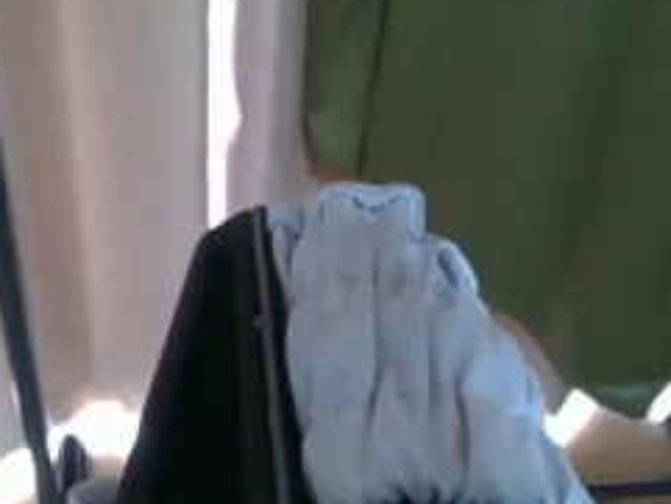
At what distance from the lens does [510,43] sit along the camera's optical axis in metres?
0.608

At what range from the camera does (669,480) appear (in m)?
1.103

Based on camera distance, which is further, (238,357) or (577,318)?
(577,318)

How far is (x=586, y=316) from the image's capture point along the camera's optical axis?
66.9 cm

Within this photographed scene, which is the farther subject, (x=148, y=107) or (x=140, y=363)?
(x=140, y=363)

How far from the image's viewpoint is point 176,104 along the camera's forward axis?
2.395 ft

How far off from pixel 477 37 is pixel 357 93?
151 mm

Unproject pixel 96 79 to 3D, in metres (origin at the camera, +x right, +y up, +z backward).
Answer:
(-0.201, 0.144, -0.749)

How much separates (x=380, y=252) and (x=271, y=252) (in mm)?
14

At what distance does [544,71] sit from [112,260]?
467mm

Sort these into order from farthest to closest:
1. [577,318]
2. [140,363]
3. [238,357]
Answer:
[140,363] → [577,318] → [238,357]

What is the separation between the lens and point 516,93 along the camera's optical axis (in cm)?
61.8

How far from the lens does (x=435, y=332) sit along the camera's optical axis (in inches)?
3.90

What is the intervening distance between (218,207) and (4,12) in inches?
9.63

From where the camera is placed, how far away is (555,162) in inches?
24.86

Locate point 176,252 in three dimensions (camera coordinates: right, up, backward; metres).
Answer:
(-0.150, 0.000, -0.842)

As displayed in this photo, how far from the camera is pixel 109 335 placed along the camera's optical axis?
3.171 feet

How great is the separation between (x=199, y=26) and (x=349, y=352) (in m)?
0.620

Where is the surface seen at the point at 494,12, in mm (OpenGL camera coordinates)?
(99, 154, -612)

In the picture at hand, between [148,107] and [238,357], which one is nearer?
[238,357]

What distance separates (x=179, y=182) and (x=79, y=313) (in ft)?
0.824

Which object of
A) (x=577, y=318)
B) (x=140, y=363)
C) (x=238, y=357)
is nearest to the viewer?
(x=238, y=357)

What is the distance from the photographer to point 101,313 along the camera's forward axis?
3.115 ft
